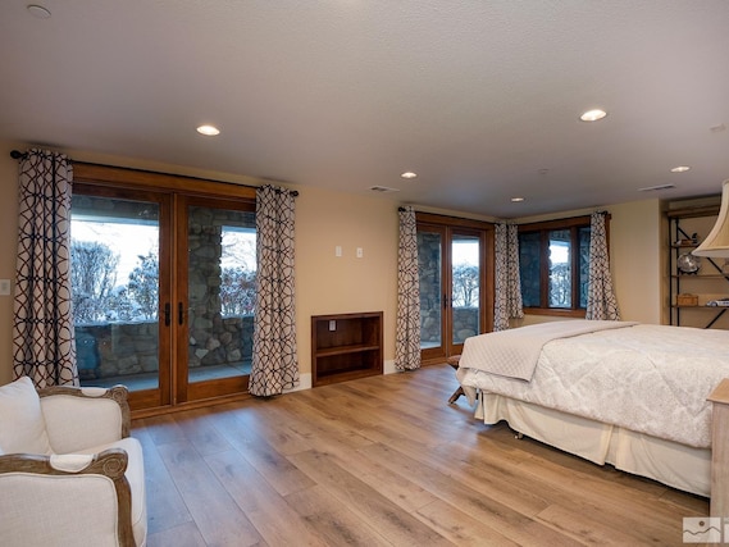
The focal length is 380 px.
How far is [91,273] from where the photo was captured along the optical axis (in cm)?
357

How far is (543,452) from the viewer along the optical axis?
2746mm

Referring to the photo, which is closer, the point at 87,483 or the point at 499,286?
the point at 87,483

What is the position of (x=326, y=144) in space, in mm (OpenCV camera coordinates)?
(-314, -1074, 3208)

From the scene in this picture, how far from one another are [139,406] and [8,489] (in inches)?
109

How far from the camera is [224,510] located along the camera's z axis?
2136 millimetres

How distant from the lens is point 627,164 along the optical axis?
142 inches

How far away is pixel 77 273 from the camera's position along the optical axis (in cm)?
351

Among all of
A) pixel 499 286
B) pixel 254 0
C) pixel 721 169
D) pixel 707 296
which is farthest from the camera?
pixel 499 286

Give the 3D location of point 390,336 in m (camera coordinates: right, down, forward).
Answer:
(0.37, 0.88, 5.38)

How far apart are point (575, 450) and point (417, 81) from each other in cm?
263

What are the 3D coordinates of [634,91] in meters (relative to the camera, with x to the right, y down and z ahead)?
(1.61, -1.08, 2.23)

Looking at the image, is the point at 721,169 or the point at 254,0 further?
the point at 721,169

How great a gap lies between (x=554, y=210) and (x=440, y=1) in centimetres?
526

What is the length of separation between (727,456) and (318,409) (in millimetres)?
3043

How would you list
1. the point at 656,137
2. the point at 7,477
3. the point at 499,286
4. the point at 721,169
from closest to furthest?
the point at 7,477, the point at 656,137, the point at 721,169, the point at 499,286

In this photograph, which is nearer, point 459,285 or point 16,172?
point 16,172

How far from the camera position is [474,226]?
6272mm

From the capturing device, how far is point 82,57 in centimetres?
201

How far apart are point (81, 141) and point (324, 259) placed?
2.56m

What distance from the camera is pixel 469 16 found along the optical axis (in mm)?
1641

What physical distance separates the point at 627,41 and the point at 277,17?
162cm

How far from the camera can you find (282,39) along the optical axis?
1.84 m
